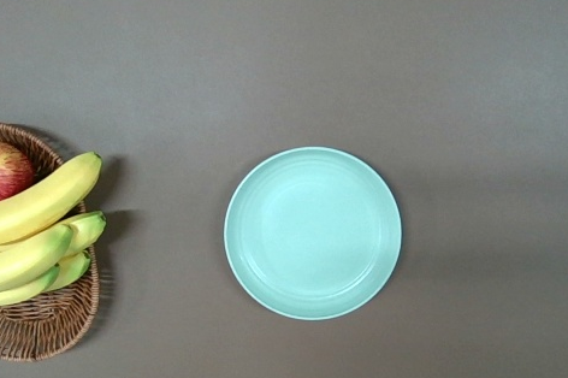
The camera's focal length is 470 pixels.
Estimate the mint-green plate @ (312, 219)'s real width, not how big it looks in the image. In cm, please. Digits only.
20.0

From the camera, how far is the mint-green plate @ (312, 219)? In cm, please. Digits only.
54.2

